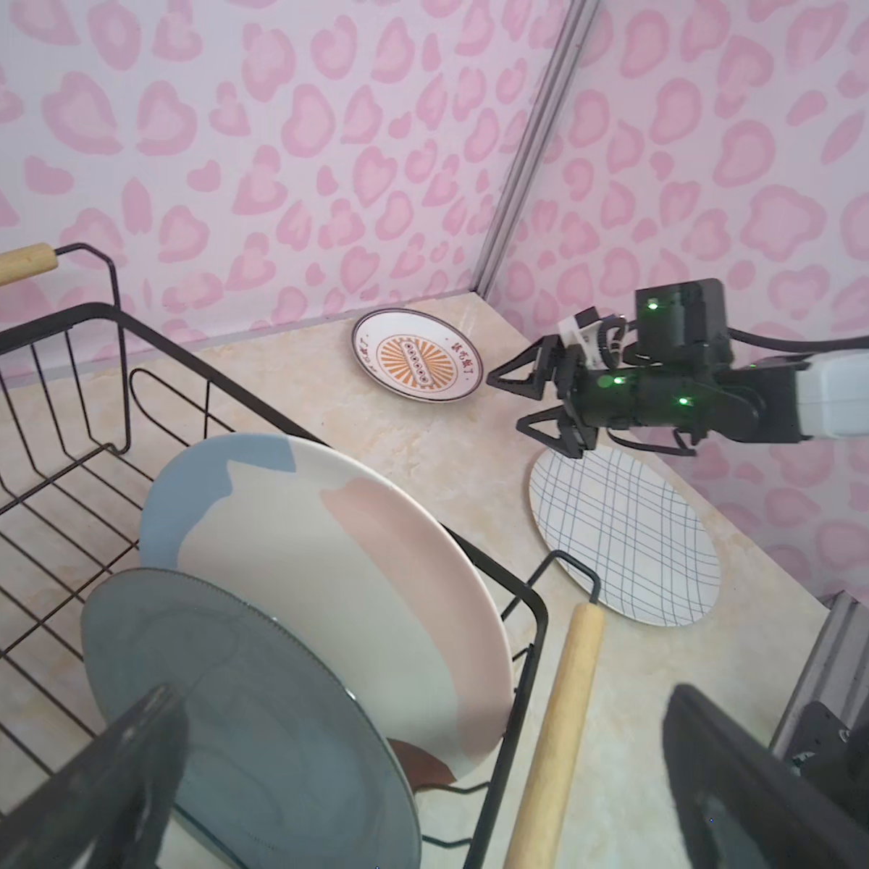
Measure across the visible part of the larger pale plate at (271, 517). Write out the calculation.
True span ≈ 22.9 cm
Edge pixels: (182, 452), (506, 719)
Span in pixels = √((506 - 182)² + (719 - 452)²) = 420 px
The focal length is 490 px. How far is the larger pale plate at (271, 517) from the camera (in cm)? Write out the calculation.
Depth = focal length × true span / span in pixels = 490 × 22.9 / 420 = 26.7 cm
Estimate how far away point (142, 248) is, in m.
0.542
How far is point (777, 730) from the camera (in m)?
0.494
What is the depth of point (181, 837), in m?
0.316
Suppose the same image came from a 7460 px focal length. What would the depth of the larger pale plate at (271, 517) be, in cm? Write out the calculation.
Depth = focal length × true span / span in pixels = 7460 × 22.9 / 420 = 406.7 cm
